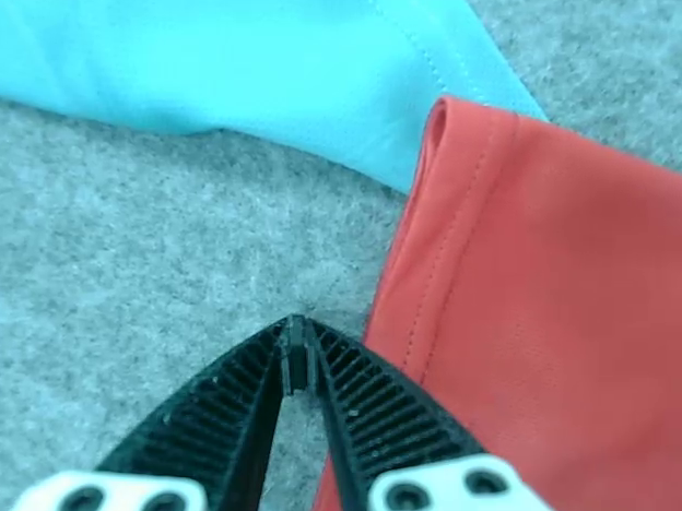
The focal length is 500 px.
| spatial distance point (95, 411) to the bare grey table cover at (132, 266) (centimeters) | 3.9 |
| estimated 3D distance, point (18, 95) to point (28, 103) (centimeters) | 0.3 |
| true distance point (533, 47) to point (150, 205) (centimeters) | 10.5 |
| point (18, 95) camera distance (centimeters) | 11.4 |
